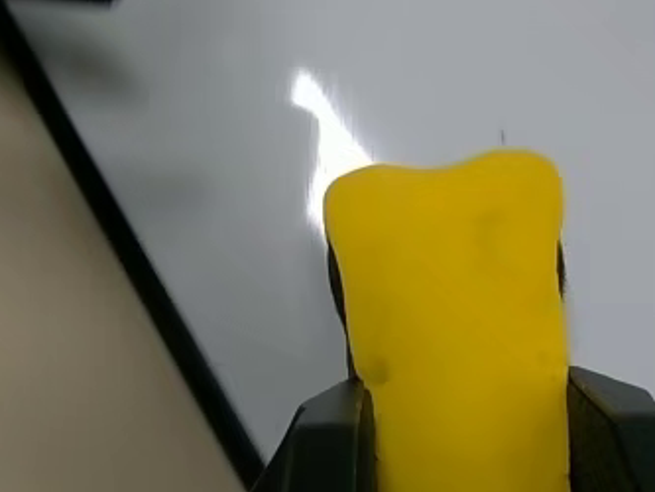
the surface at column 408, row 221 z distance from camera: 105 mm
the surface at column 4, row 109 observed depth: 158 mm
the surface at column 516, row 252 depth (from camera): 102 mm
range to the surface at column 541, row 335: 96 mm
